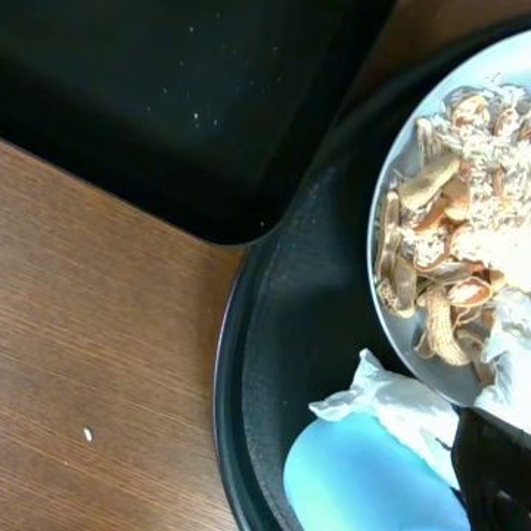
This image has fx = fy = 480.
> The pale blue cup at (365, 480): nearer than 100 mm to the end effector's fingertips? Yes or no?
No.
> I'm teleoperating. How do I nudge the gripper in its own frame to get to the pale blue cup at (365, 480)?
61 mm right, 101 mm down, 74 mm forward.
